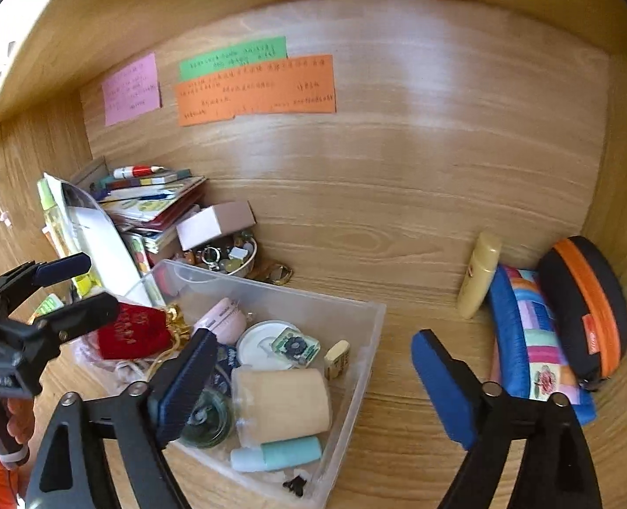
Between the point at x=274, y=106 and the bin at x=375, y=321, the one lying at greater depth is the point at x=274, y=106.
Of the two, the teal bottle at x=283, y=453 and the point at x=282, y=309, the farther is the point at x=282, y=309.
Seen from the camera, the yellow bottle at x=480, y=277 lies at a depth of 24.3 cm.
